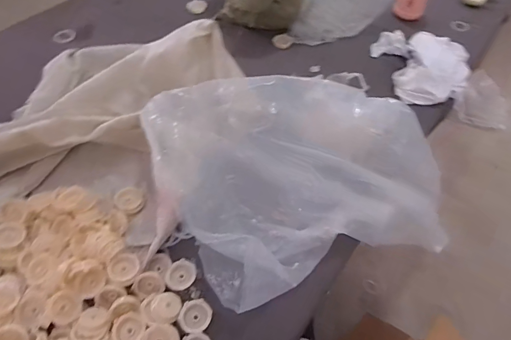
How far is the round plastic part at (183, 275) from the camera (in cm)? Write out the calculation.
Edges: (181, 259), (181, 291)
Actual size: about 6.1 cm
Size in pixels = 291 - 259 = 32 px
Focal length: about 360 px
Distance from the camera = focal length * actual size / size in pixels = 360 * 6.1 / 32 = 68.6 cm
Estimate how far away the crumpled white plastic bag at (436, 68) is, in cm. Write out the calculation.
Edges: (393, 74), (470, 74)
Actual size: about 22.6 cm
Size in pixels = 470 - 393 = 77 px
Distance from the camera = focal length * actual size / size in pixels = 360 * 22.6 / 77 = 105.7 cm
